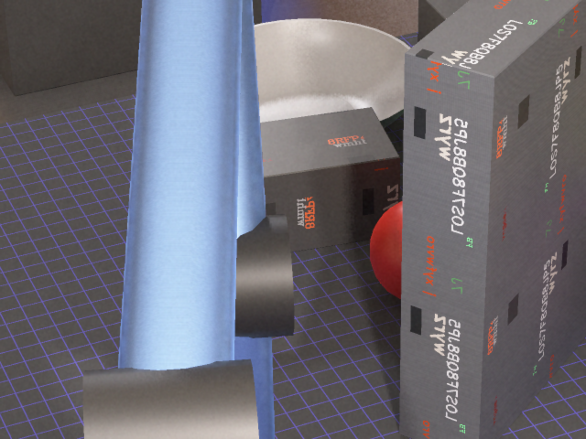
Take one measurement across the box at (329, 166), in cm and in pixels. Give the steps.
True size: about 10.0 cm
Edge pixels: (322, 113), (341, 243)
Size in the image = sqrt((341 - 322)^2 + (243 - 113)^2) = 131 px
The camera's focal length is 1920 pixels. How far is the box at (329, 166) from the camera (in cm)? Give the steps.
Distance from the camera = focal length * true size / size in the image = 1920 * 10.0 / 131 = 146.6 cm
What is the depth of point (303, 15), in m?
3.535
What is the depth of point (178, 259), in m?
0.849
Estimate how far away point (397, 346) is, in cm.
130.4
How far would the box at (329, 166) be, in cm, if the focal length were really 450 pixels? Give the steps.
Distance from the camera = focal length * true size / size in the image = 450 * 10.0 / 131 = 34.4 cm
